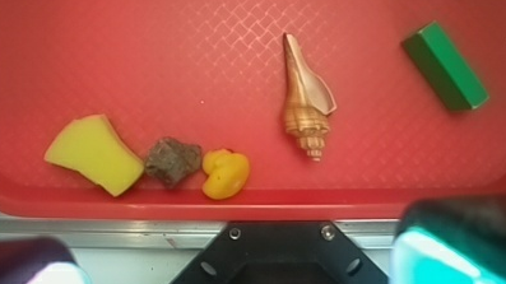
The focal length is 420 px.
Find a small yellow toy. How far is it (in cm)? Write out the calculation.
Position in the image: (226, 173)
Edge pixels: (225, 199), (227, 150)
Apparent size = sqrt((227 - 225)**2 + (199 - 150)**2) = 49 px
True size ~ 3.1 cm
Distance = focal length * true size / apparent size = 420 * 3.1 / 49 = 26.6 cm
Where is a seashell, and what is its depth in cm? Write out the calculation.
Position in the image: (306, 102)
Edge pixels: (286, 97), (332, 97)
Apparent size = 332 - 286 = 46 px
True size ~ 3.0 cm
Distance = focal length * true size / apparent size = 420 * 3.0 / 46 = 27.4 cm
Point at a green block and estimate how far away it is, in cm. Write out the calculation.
Position in the image: (444, 65)
Edge pixels: (417, 31), (474, 108)
Apparent size = sqrt((474 - 417)**2 + (108 - 31)**2) = 96 px
True size ~ 5.9 cm
Distance = focal length * true size / apparent size = 420 * 5.9 / 96 = 25.8 cm
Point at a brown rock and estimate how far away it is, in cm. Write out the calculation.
Position in the image: (171, 161)
Edge pixels: (156, 143), (189, 176)
Apparent size = sqrt((189 - 156)**2 + (176 - 143)**2) = 47 px
True size ~ 3.0 cm
Distance = focal length * true size / apparent size = 420 * 3.0 / 47 = 26.8 cm
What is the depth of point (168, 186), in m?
0.28
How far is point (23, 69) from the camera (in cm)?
28.2
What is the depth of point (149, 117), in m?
0.28
